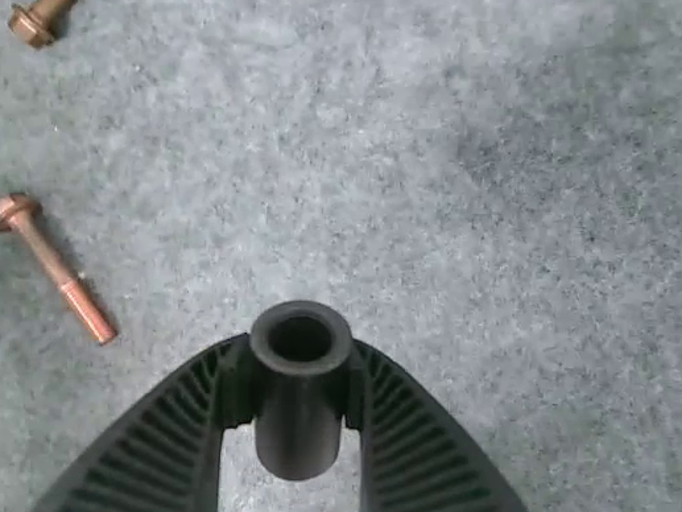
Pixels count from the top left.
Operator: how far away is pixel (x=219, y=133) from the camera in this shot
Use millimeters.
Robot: 248 millimeters
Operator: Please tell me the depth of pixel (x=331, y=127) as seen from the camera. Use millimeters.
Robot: 239 millimeters
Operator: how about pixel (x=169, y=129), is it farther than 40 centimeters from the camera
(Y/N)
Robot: N
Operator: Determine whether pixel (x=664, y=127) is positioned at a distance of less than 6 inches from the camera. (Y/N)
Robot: N
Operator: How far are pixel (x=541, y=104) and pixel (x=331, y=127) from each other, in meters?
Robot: 0.080 meters
